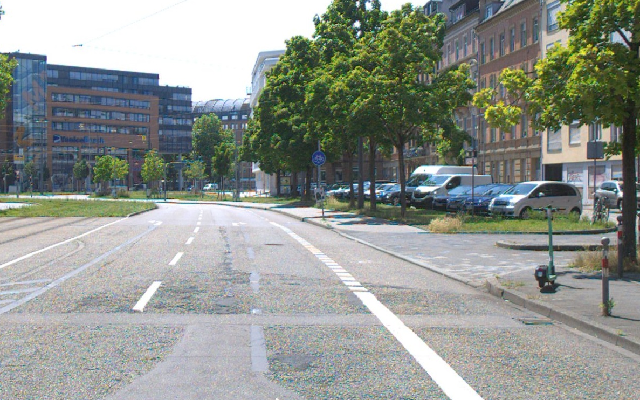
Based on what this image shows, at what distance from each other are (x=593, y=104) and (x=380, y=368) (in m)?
9.28

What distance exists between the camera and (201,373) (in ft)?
23.4

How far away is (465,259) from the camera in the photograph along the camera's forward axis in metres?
18.8

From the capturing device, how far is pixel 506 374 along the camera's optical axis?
290 inches

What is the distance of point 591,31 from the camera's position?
48.2 feet

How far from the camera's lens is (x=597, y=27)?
14.6 metres

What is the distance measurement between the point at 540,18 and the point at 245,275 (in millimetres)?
55067

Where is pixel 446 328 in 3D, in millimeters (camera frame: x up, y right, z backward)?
(-1364, 1410, -9879)

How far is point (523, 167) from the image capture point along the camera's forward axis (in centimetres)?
6962

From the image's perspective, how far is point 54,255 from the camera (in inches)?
699

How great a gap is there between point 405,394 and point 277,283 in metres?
7.31

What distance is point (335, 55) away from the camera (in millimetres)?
41674

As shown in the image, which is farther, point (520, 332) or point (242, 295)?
point (242, 295)

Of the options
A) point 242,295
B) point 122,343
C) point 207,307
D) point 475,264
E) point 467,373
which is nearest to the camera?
point 467,373

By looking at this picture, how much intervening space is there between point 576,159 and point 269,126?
2330 centimetres

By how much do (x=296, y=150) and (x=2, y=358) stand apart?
2278 inches

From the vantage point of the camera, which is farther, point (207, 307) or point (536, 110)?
point (536, 110)

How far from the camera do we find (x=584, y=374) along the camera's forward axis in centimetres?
757

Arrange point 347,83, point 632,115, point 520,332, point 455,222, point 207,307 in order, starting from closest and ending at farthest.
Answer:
point 520,332
point 207,307
point 632,115
point 455,222
point 347,83

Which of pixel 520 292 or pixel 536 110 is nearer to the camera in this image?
pixel 520 292

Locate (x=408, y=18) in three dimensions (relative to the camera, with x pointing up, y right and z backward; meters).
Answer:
(7.29, 3.71, -36.86)

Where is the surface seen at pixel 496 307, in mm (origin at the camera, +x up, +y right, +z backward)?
(-1345, 2301, -11620)

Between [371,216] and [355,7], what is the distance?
14130mm
